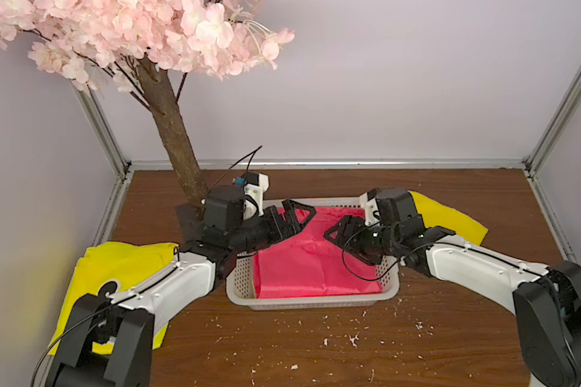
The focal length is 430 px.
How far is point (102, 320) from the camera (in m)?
0.51
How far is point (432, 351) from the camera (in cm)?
90.0
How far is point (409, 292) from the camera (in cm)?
99.2
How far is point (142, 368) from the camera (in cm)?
48.6
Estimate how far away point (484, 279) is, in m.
0.59
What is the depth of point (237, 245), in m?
0.76
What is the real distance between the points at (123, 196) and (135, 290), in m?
0.73
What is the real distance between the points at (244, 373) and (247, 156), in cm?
44.4
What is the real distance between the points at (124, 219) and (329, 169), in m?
0.57
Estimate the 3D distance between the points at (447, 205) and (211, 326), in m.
0.67
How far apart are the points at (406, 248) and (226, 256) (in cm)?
29.6
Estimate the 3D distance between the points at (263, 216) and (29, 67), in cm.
47.2
